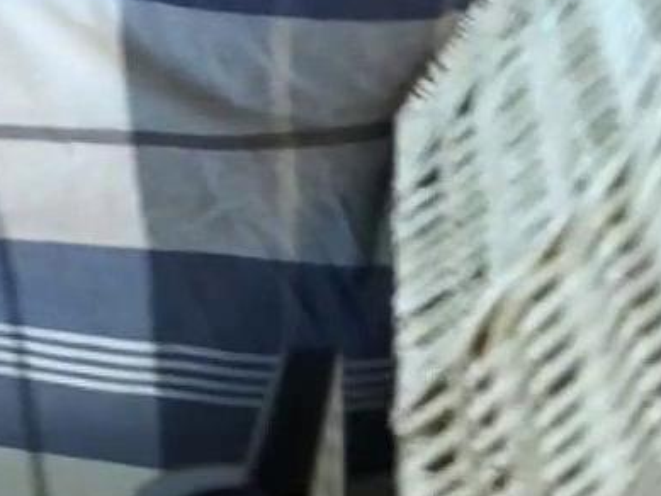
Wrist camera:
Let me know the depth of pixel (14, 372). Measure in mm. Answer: 753 millimetres.
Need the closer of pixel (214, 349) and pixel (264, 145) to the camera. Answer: Pixel (264, 145).
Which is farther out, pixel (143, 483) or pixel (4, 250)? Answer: Pixel (143, 483).
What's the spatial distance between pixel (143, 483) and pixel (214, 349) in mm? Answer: 133 millimetres.
